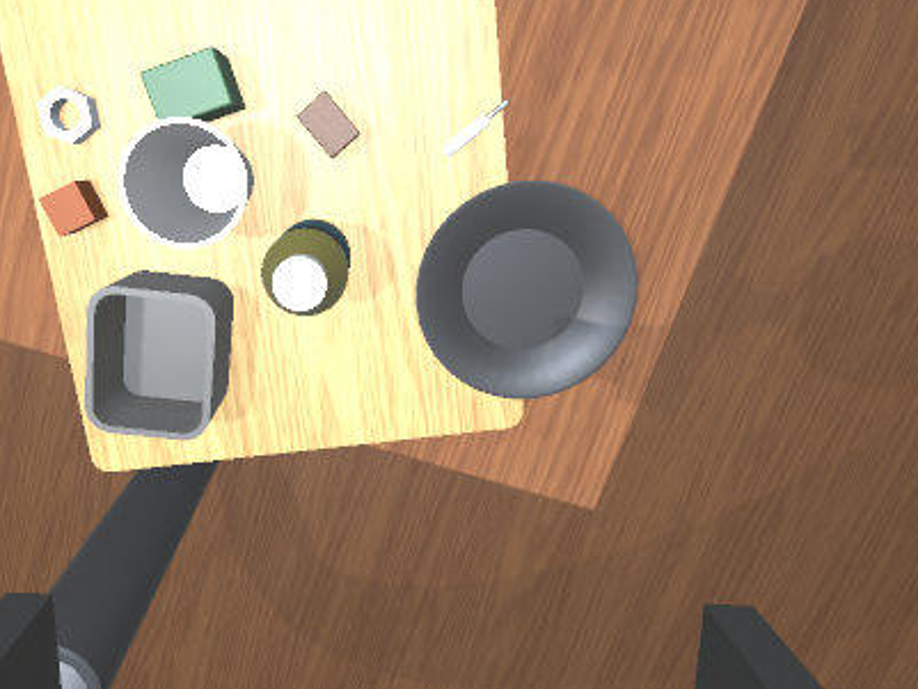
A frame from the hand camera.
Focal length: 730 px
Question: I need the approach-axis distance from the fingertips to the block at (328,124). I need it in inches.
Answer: In the pointing direction, the distance still to close between the jaws and the block at (328,124) is 14.8 inches.

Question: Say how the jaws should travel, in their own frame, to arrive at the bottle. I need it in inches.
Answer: From the current fingertip position, the bottle is reached by moving 1.5 inches to the left, 1.1 inches up and 11.5 inches forward.

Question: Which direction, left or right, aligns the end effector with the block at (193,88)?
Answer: To line up with the block at (193,88), the gripper must shift left.

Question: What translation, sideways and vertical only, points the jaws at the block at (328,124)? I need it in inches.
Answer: Lining the jaws up with the block at (328,124) requires a translation of 1.3 inches to the left and 4.3 inches up.

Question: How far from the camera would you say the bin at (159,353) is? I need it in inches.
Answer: The bin sits 21.0 inches from the camera.

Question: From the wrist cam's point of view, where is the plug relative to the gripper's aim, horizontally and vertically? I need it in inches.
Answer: Before approaching the plug, the arm must first move 2.4 inches to the right and 4.2 inches up.

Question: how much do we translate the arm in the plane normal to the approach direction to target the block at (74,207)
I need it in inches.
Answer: The gripper is lined up with the block at (74,207) once it moves 7.9 inches to the left and 2.2 inches up.

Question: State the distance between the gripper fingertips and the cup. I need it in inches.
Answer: The cup is located 17.0 inches from the end effector's fingertips.

